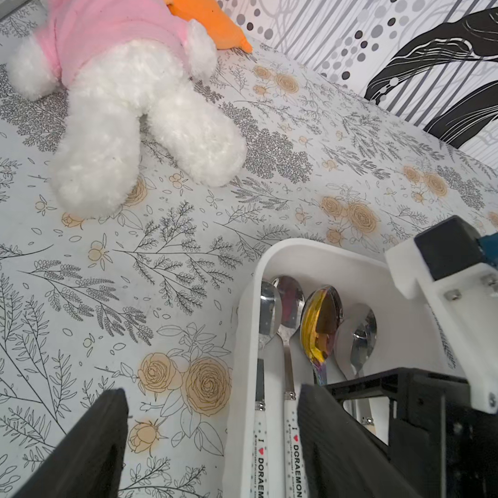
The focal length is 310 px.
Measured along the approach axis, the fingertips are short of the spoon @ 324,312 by 14.1 cm.
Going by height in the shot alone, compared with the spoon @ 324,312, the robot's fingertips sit lower.
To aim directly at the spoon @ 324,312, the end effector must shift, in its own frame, down.
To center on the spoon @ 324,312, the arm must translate right.
